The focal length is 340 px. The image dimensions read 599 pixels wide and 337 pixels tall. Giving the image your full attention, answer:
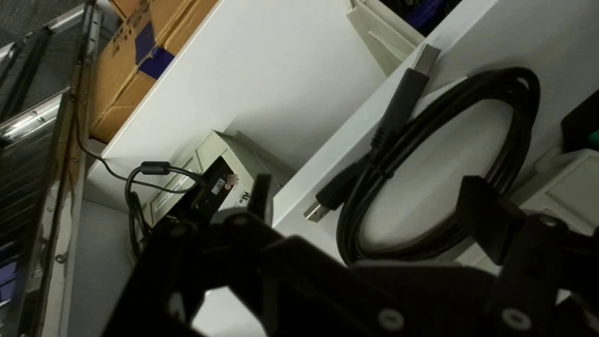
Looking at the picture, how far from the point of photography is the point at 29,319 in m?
0.365

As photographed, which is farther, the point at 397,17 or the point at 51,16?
the point at 51,16

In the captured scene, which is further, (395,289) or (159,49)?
(159,49)

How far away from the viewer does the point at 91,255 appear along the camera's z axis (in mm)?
485

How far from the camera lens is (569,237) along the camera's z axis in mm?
111

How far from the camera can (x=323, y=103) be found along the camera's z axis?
59.6 centimetres

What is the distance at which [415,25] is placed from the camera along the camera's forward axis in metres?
0.448

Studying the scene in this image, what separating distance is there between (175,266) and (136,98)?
0.583 metres

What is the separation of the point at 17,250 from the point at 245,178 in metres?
0.297

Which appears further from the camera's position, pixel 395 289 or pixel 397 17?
pixel 397 17

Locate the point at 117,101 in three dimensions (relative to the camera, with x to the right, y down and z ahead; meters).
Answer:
(-0.315, -0.117, 0.592)

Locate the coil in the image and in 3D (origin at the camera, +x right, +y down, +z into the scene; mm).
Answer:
[524, 107], at (135, -37, 207)

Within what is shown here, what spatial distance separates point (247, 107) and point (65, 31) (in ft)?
2.944

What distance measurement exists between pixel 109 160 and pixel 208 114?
0.161m

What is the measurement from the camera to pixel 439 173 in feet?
0.794

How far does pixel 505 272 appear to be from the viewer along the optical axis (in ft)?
0.272

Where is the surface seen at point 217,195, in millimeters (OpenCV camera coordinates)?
(-108, 34, 446)

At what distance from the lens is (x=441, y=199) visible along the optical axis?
0.856ft
